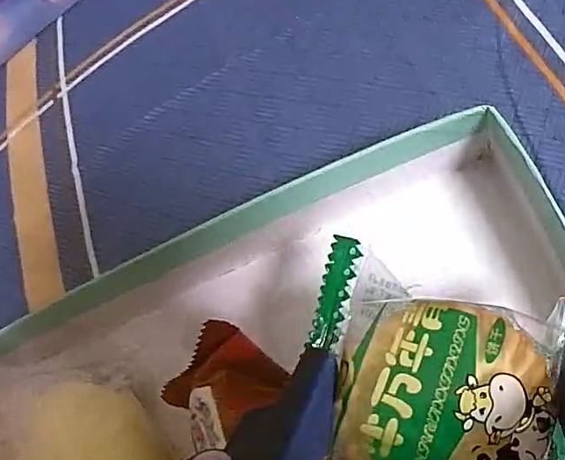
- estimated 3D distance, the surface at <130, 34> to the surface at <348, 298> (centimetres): 20.0
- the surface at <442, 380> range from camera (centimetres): 10.7
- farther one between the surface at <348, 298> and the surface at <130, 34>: surface at <130, 34>
